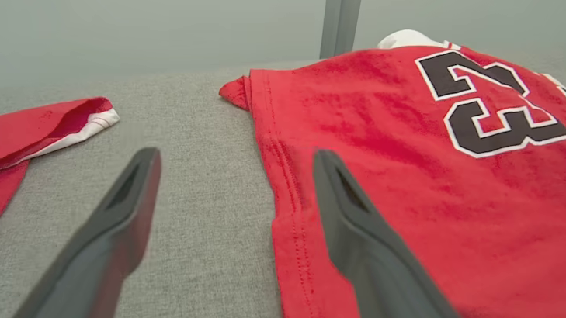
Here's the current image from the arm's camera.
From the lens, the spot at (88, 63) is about 26.5 in away.
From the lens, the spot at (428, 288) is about 2.9 in away.
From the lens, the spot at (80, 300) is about 2.4 in away.
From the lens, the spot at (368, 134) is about 11.6 in away.
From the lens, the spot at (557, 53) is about 20.7 in away.
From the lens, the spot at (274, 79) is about 14.1 in away.
